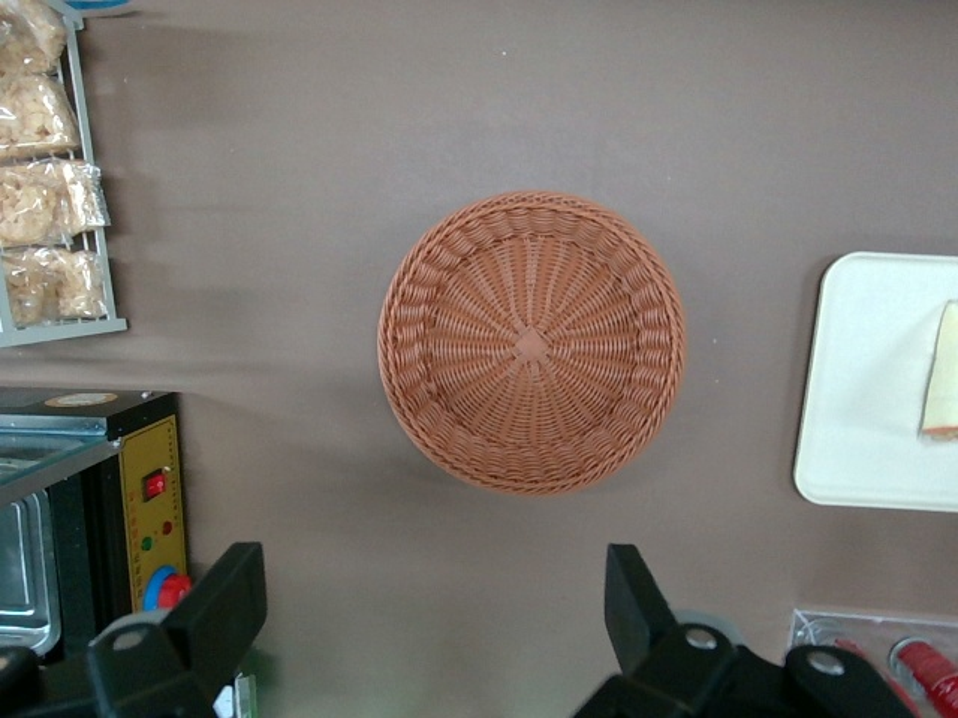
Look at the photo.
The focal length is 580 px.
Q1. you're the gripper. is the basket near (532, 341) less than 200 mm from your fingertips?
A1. no

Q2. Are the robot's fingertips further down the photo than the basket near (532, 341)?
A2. yes

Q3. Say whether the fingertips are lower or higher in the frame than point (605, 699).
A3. higher

